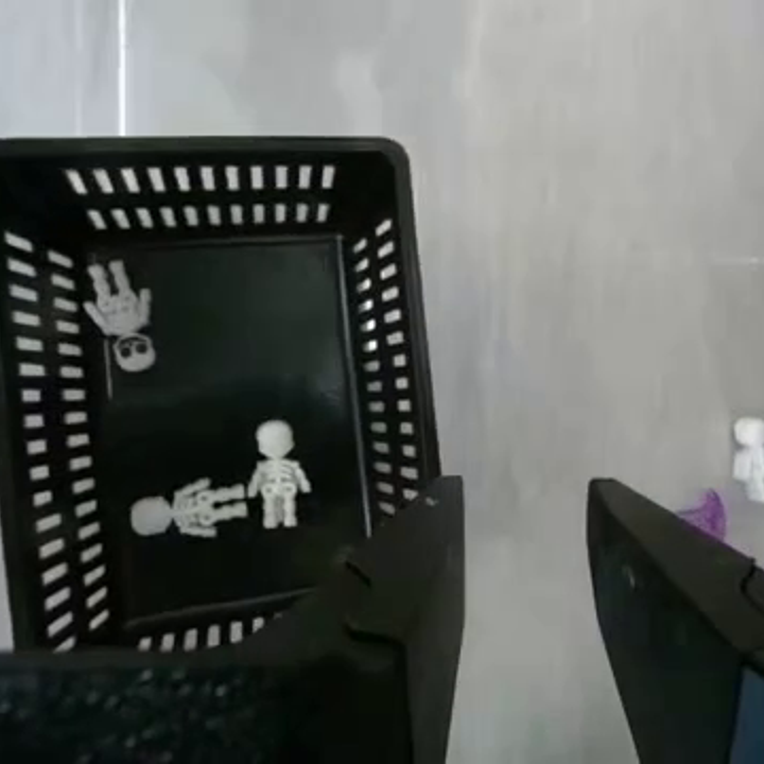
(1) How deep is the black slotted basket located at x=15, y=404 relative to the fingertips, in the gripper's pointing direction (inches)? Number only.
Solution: 2.5
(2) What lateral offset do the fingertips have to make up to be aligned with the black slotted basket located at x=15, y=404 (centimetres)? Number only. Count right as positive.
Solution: -12.4
